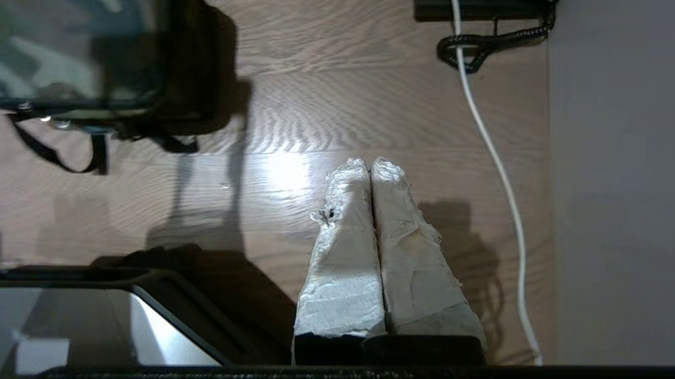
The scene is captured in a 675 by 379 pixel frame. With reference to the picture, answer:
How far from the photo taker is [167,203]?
1.954 feet

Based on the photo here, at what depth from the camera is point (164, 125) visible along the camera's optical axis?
1.845 ft

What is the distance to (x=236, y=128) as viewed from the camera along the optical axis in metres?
0.589

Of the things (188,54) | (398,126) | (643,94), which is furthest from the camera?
(398,126)

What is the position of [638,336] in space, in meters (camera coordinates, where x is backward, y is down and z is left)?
(-0.401, 0.173, -0.353)

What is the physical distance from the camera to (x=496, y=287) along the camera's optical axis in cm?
57.9

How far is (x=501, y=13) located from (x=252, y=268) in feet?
1.886

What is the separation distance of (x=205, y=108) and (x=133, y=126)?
0.121m

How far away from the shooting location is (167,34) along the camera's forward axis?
1.373 ft

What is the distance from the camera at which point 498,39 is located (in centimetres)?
53.5

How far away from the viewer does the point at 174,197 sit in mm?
595

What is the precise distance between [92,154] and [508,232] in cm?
72.1

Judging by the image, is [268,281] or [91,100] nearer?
[91,100]

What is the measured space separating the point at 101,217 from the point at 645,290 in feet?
2.594

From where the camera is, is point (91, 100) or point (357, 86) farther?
point (357, 86)

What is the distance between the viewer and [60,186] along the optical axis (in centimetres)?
60.5

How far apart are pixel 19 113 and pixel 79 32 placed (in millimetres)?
139

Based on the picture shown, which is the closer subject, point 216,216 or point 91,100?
point 91,100

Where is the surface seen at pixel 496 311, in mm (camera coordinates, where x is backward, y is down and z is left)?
(-581, 206, -269)

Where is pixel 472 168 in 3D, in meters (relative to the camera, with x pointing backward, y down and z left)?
(-0.574, -0.034, -0.224)

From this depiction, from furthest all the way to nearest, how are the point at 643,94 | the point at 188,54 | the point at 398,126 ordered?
the point at 398,126 → the point at 188,54 → the point at 643,94

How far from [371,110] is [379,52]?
98mm

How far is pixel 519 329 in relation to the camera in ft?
1.907
